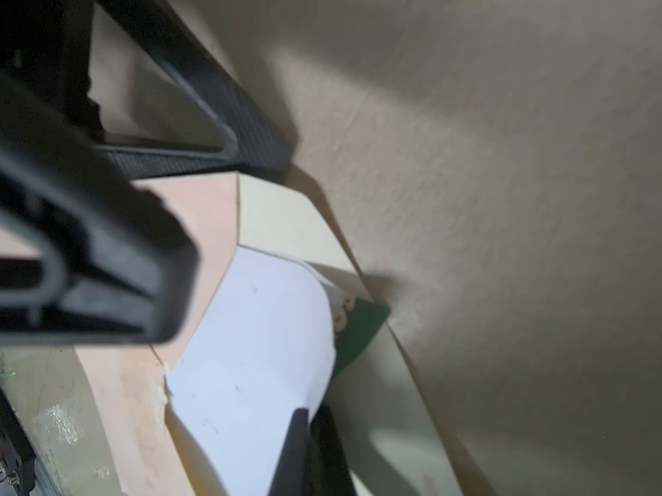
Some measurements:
Estimate the camera's range to the white letter near [250, 357]. Report lengths in centimeters. A rough figure will do.
Answer: approximately 10cm
The surface at [355, 428] to the white letter near [250, 357], how far in centimeters? A rough figure will do.
Answer: approximately 3cm
Is the surface at [569, 165] less than 4cm away from where the picture was taken?
Answer: no
